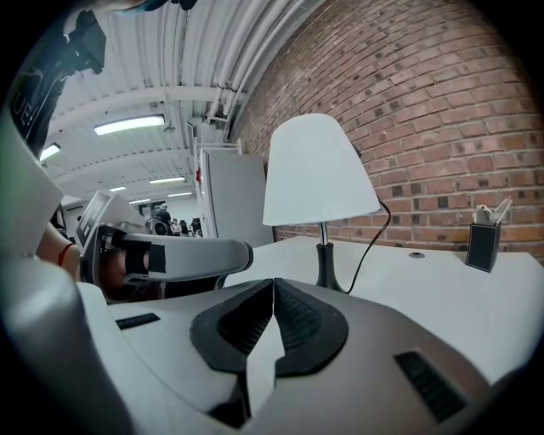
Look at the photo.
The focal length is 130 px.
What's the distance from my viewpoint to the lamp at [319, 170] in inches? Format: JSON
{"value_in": 6.1}
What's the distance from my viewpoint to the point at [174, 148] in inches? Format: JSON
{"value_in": 104.8}
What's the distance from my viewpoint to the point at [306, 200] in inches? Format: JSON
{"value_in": 6.2}
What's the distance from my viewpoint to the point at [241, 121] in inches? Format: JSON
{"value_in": 67.7}
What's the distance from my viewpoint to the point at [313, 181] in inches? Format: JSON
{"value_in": 6.2}
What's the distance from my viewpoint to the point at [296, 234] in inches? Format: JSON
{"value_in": 39.9}
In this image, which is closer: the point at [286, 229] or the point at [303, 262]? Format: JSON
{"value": "point at [303, 262]"}
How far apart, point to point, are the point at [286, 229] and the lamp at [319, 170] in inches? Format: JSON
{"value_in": 38.8}
